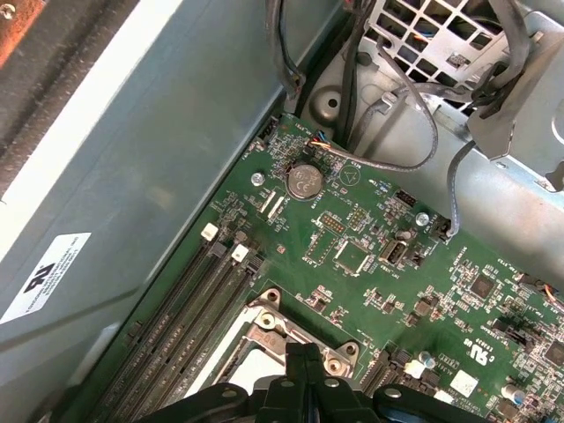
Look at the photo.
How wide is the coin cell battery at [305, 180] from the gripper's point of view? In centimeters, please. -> Around 2.1 cm, I'd say.
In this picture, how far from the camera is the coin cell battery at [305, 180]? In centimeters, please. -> About 20.3 cm from the camera.
